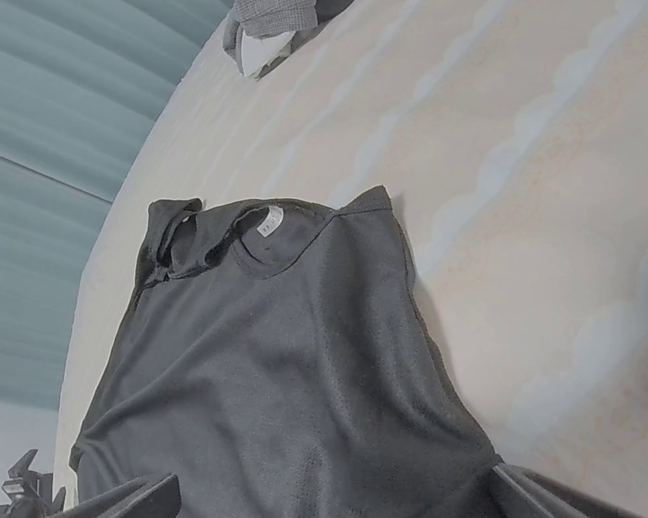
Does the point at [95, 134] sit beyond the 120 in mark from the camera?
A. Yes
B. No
B

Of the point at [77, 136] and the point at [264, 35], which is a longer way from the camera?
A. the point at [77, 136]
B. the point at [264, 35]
A

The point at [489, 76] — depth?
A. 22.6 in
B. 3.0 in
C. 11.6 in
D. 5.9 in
D

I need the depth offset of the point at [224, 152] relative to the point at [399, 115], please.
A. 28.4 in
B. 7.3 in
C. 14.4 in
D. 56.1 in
B

